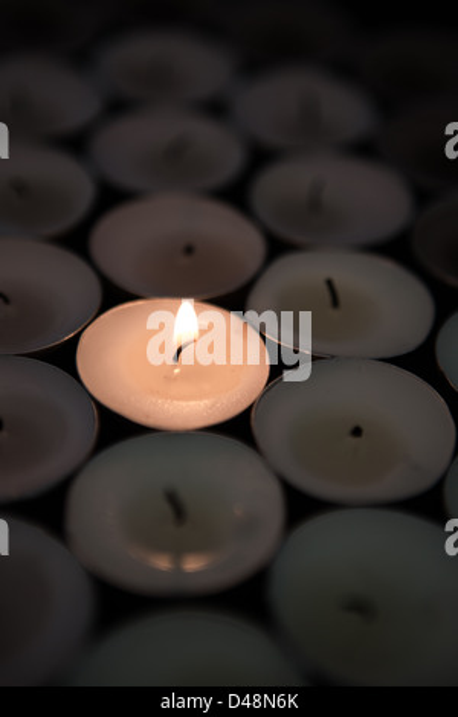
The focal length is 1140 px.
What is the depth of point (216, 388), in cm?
22.6
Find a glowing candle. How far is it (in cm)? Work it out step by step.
Pixel: (174, 379)
Edge pixels: (77, 356), (266, 379)
Apparent size = √((266 - 77)² + (379 - 356)²) = 190 px
Actual size ≈ 3.8 cm
Distance = focal length · actual size / apparent size = 1140 · 3.8 / 190 = 22.8 cm
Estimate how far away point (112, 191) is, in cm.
27.9
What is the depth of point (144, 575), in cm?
20.0
